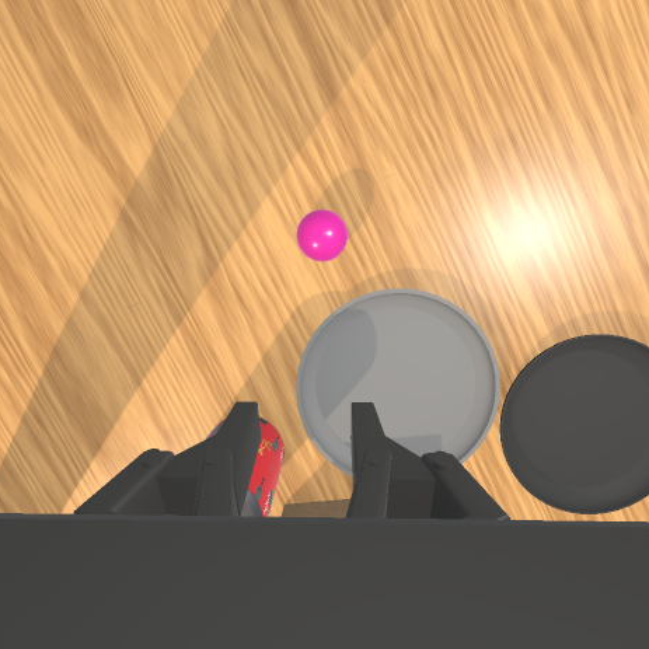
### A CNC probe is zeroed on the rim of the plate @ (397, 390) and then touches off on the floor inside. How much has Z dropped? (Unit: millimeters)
12

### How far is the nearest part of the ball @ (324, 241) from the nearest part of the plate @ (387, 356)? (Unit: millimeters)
38

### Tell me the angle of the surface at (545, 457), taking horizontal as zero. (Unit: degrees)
0

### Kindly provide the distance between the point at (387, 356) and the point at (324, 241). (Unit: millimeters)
120

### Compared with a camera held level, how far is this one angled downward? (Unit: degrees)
82

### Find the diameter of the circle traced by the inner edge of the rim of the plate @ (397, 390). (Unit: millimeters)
172

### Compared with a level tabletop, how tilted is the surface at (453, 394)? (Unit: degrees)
0

